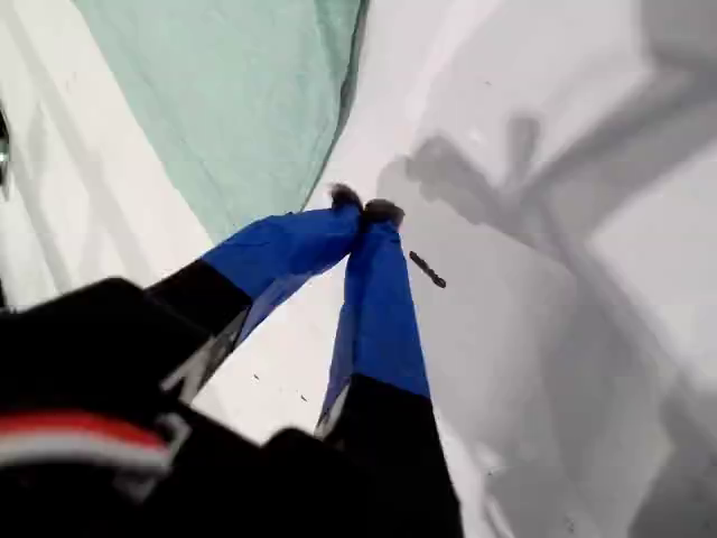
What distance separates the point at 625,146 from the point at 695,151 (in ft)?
0.044

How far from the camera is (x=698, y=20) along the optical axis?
0.342ft

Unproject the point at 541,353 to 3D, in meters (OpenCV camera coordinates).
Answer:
(0.048, 0.022, 0.141)

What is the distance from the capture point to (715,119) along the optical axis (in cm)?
10.6

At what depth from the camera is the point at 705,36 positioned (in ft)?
0.341

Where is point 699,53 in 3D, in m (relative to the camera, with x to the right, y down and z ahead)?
(0.066, -0.041, 0.105)

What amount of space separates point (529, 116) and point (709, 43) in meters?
0.038

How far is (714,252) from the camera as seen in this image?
0.364 ft

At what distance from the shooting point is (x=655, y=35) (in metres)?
0.110

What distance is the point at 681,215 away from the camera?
113 mm

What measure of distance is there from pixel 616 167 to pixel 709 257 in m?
0.026

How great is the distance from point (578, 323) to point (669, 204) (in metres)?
0.034

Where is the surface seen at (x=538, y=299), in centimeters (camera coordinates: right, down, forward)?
(4.6, 0.8, 13.8)

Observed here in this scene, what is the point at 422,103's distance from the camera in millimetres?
151

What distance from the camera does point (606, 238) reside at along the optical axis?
0.407 feet

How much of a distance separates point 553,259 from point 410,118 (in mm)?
56

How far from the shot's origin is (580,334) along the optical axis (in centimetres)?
13.3
